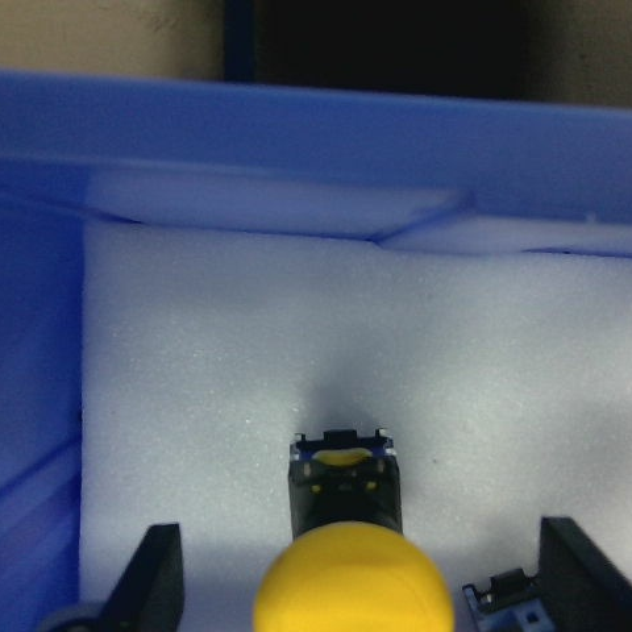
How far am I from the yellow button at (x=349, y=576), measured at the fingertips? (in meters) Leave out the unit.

0.031

